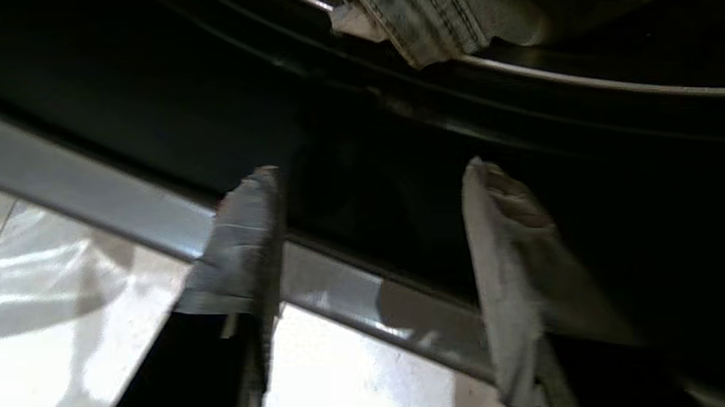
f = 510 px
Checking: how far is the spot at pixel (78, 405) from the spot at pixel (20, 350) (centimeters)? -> roughly 9.2 cm
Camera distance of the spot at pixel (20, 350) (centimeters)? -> The spot at pixel (20, 350) sits about 54.8 cm away.
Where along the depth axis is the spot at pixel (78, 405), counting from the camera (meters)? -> Its depth is about 0.543 m.
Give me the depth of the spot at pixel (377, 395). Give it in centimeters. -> The depth is 54.6 cm.
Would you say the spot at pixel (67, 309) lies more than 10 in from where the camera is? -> yes
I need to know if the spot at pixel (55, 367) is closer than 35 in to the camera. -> yes
